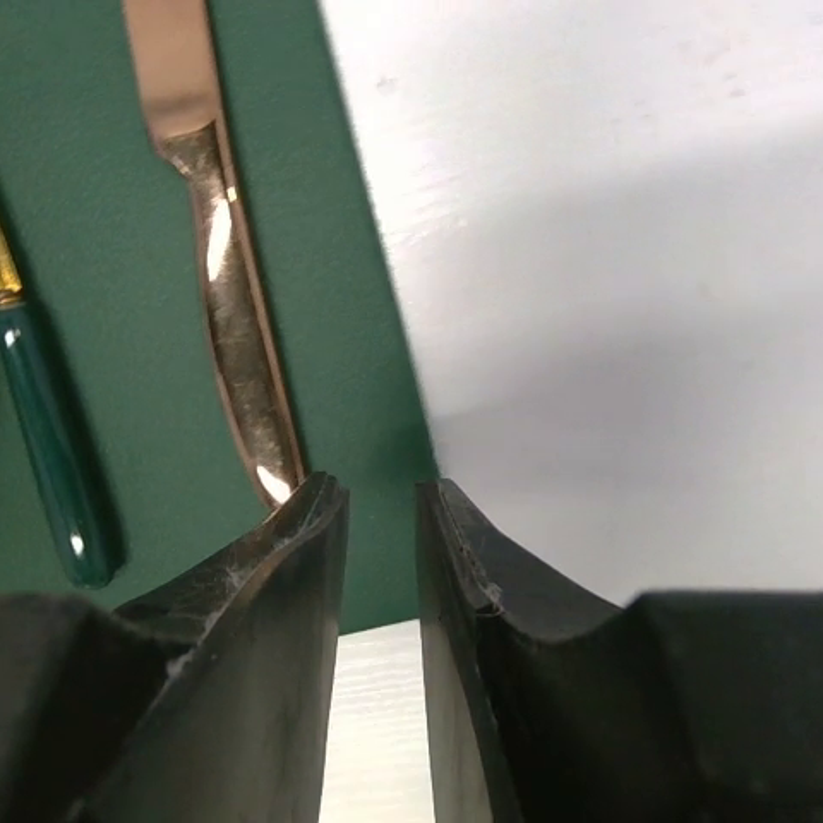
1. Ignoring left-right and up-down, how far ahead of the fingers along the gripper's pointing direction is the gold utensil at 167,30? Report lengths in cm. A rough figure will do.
About 9 cm.
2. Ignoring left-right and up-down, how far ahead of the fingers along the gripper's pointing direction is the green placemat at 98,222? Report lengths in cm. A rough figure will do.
About 7 cm.
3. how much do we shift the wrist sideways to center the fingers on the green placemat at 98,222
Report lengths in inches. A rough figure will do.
About 3 in left, I think.
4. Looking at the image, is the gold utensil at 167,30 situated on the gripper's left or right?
Looks like left.
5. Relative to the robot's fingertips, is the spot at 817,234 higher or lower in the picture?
In the picture, the spot at 817,234 appears higher than the robot's fingertips.
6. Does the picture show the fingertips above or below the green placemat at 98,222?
In the picture, the fingertips are below the green placemat at 98,222.
